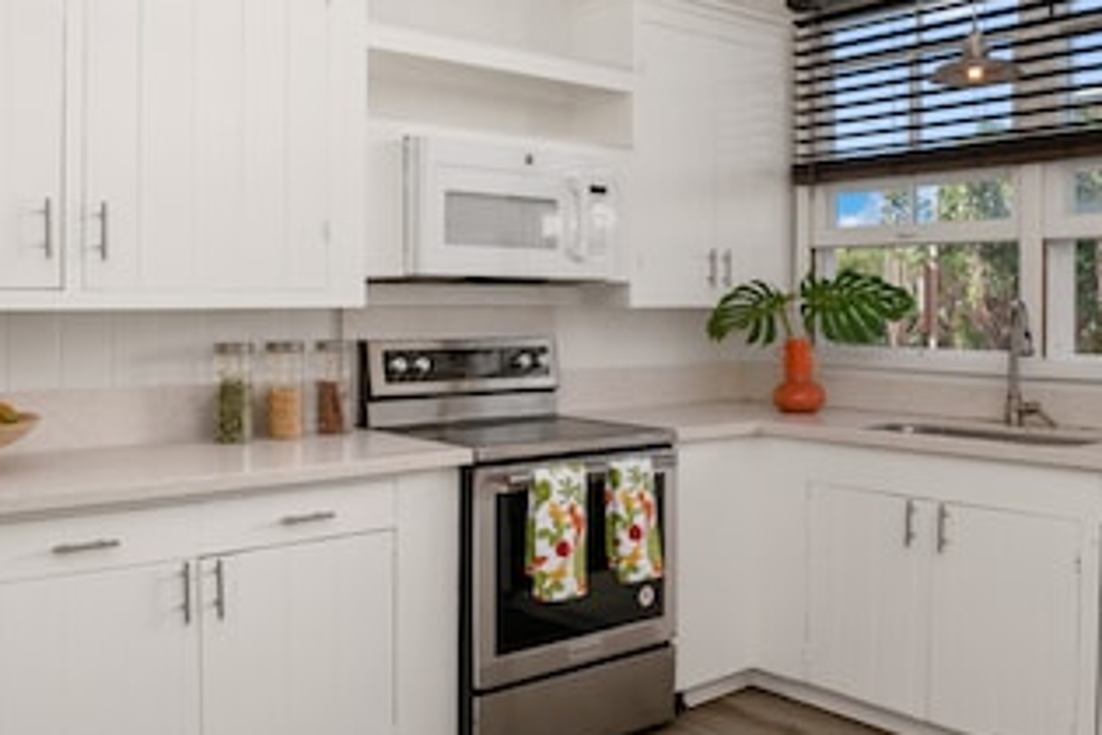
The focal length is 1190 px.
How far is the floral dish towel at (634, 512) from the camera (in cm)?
331.4
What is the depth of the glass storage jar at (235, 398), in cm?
312.9
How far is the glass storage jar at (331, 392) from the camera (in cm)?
340.4
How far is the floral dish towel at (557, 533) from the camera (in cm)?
313.3
